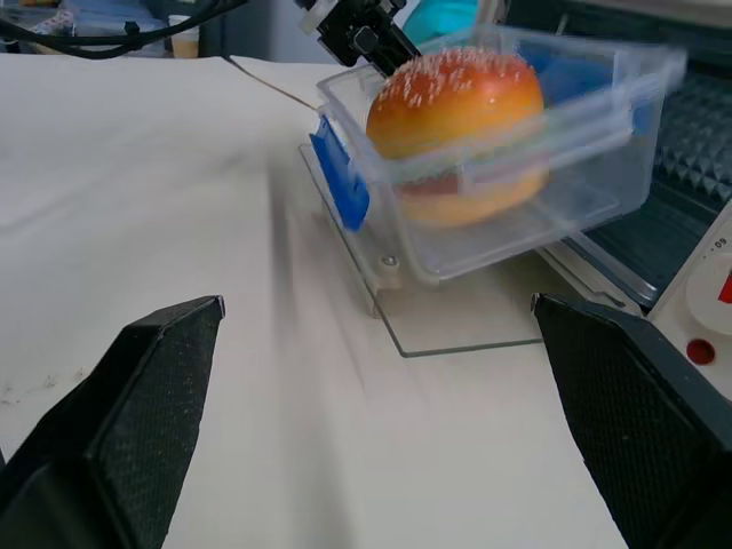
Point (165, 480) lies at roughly 7 cm from the camera.
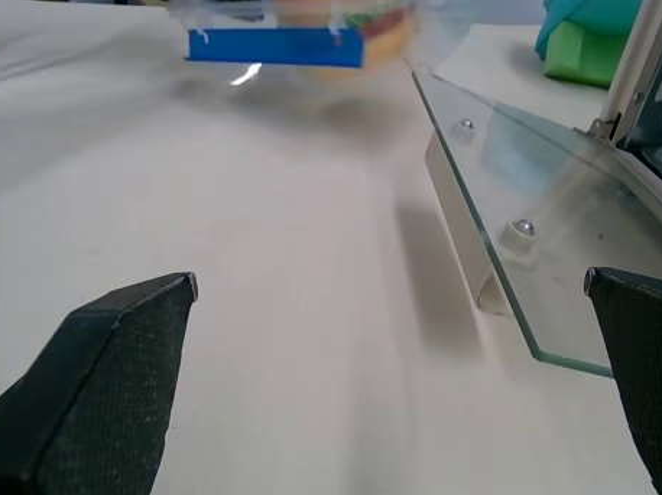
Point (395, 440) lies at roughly 20 cm from the camera.
